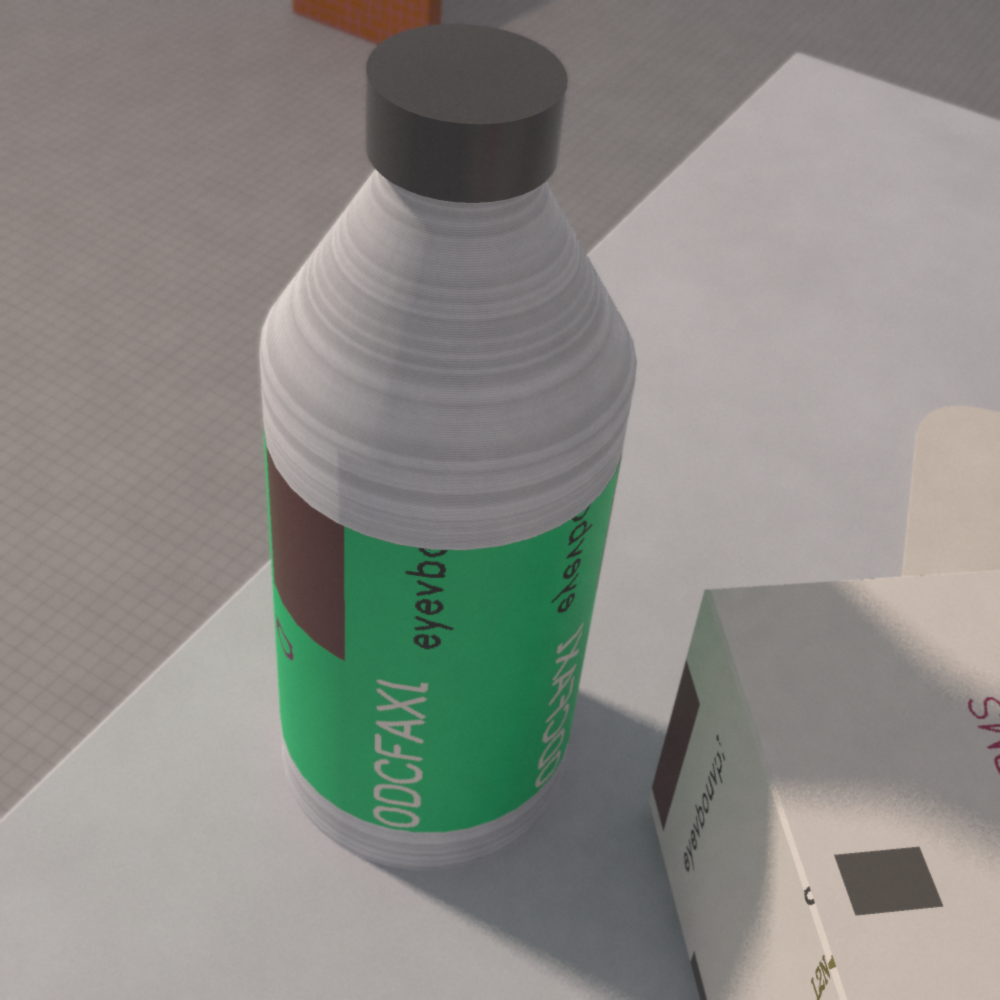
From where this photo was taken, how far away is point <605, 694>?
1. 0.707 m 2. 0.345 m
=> 2. 0.345 m
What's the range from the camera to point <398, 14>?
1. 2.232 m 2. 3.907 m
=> 1. 2.232 m
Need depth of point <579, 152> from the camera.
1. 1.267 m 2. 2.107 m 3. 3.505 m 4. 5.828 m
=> 2. 2.107 m
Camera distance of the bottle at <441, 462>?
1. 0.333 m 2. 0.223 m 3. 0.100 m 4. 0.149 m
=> 2. 0.223 m
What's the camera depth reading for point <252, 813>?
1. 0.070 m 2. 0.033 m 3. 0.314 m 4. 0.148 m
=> 3. 0.314 m
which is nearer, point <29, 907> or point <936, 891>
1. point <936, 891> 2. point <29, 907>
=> 1. point <936, 891>
